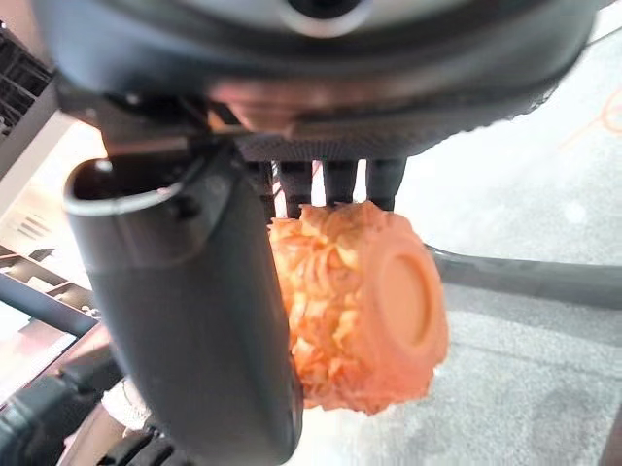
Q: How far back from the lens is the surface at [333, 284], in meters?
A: About 0.094m.
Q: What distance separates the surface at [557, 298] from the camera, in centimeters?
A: Maybe 45.6cm.
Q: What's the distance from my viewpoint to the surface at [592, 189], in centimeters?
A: Maybe 50.5cm.
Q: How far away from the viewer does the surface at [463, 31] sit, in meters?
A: 0.042m, roughly.
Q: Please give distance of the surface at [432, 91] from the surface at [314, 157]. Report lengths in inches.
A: My estimate is 1.3in.
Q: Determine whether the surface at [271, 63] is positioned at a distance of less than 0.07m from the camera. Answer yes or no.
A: yes
